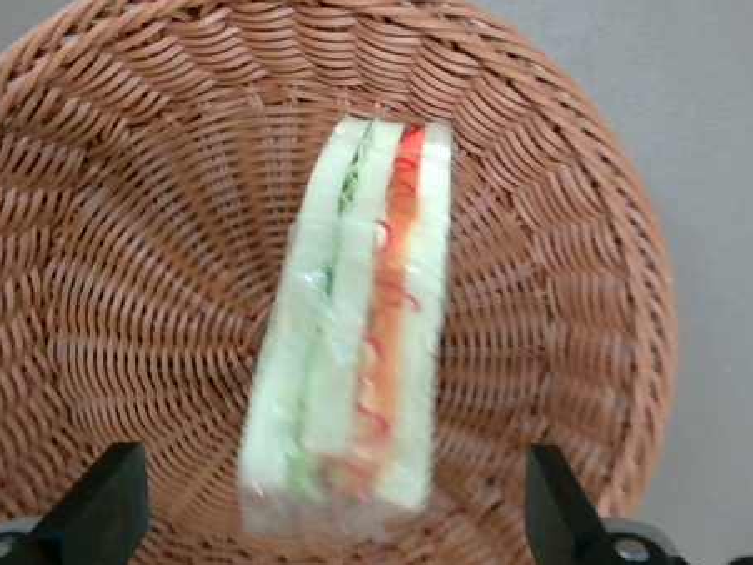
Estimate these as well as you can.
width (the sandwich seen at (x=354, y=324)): 5.3 centimeters.
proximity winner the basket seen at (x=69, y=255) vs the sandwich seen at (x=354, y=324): The sandwich.
